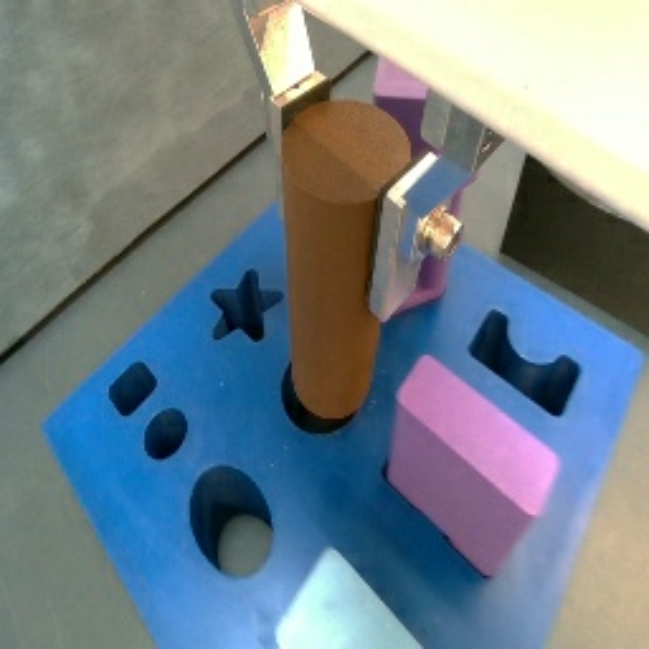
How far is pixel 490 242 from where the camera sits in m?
0.33

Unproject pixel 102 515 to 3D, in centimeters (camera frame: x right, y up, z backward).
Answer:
(-10.1, -6.7, -18.5)

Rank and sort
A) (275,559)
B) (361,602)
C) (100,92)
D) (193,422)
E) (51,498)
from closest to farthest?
1. (361,602)
2. (275,559)
3. (193,422)
4. (51,498)
5. (100,92)

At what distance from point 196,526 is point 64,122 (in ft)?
0.94

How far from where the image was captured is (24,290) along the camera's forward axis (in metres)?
0.31

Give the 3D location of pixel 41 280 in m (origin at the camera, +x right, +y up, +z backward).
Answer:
(-0.221, 0.028, -0.315)

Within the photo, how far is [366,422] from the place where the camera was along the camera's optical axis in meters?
0.20

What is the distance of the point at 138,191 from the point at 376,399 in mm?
272

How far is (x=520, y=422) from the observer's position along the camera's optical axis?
19.3 cm

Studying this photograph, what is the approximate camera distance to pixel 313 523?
0.18 meters

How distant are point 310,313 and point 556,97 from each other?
102 millimetres

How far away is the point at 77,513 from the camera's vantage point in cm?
24.0

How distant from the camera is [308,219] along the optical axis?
127mm

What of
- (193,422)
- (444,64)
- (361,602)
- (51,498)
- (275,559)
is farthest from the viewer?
(51,498)

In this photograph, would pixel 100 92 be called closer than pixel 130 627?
No

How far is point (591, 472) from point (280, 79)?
7.17 inches

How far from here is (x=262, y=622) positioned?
0.521 feet

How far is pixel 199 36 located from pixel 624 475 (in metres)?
0.43

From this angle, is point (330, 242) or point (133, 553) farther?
point (133, 553)

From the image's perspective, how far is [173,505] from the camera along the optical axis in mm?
185

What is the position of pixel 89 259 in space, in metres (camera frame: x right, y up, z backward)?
(-0.192, 0.043, -0.334)

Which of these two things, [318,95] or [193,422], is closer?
[318,95]

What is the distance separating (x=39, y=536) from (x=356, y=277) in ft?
0.76
